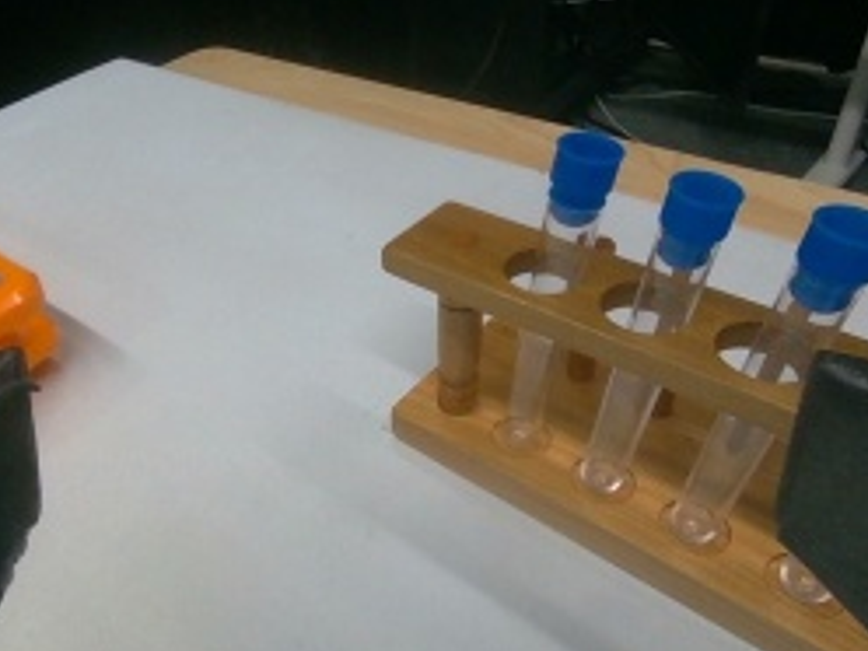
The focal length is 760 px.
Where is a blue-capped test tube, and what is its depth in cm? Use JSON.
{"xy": [698, 215], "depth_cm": 17.0}
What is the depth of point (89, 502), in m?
0.28
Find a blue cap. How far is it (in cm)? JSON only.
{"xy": [852, 239], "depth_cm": 15.2}
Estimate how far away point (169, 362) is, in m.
0.33
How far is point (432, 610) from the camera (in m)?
0.23
